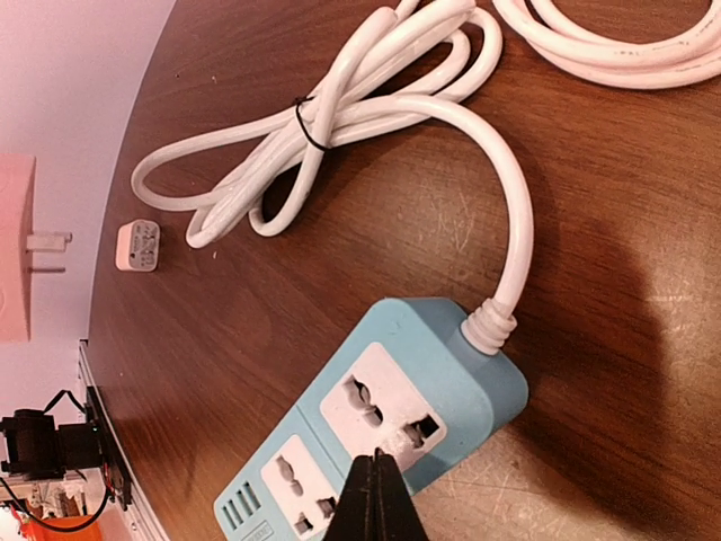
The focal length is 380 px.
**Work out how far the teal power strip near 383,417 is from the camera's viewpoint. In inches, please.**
4.0

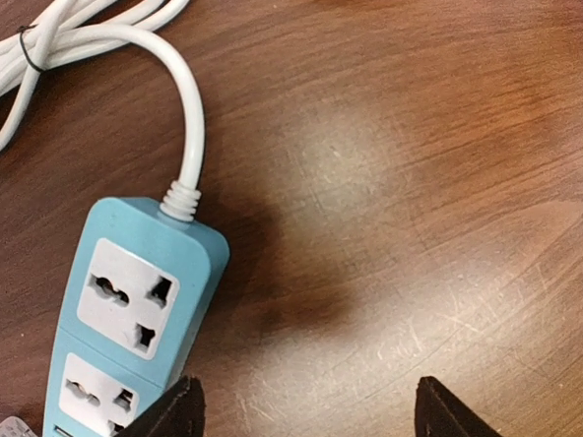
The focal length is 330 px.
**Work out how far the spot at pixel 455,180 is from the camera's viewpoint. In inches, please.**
5.2

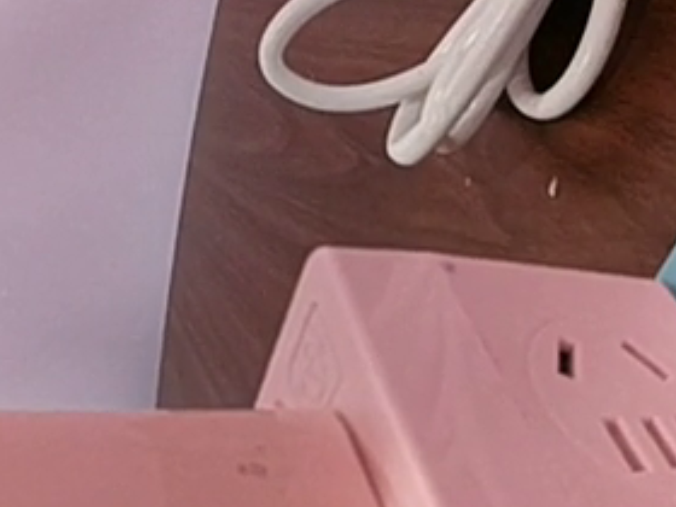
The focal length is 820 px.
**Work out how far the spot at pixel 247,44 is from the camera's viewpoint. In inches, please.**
17.5

